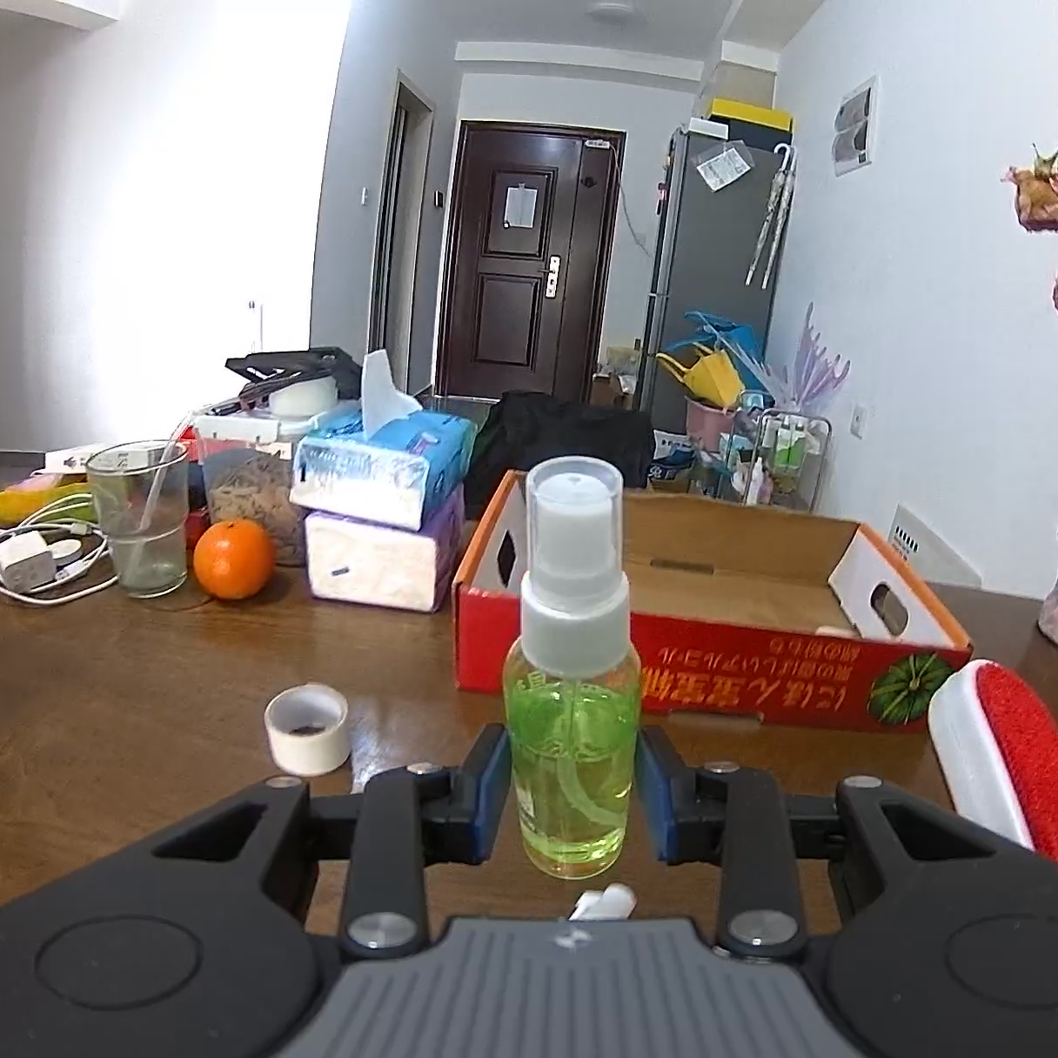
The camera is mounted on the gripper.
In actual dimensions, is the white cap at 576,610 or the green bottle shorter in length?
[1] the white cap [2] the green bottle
[1]
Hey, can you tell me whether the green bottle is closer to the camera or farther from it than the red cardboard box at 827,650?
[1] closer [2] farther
[1]
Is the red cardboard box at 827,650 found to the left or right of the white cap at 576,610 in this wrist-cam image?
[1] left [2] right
[2]
